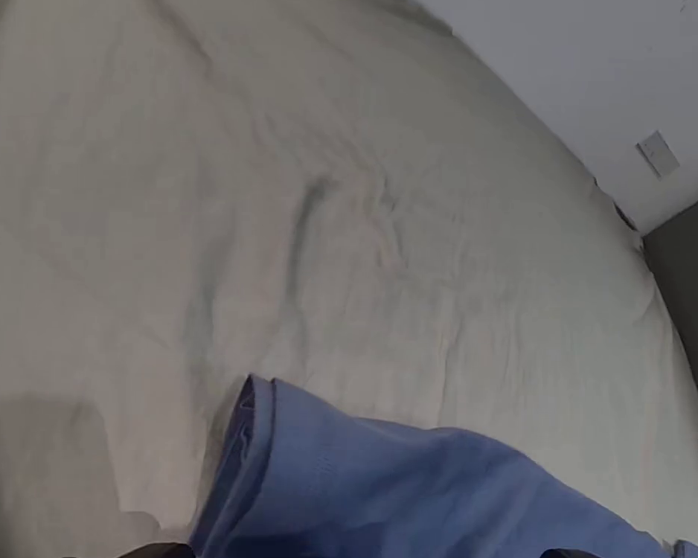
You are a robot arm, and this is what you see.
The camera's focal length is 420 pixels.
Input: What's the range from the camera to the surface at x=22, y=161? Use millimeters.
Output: around 157 millimeters
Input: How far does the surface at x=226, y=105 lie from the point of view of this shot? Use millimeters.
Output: around 267 millimeters
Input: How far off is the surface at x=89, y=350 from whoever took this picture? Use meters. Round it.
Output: around 0.14 meters
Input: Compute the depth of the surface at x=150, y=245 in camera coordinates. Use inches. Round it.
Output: around 7 inches
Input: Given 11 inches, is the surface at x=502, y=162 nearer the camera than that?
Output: nope
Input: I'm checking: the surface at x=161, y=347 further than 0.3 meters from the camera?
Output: nope
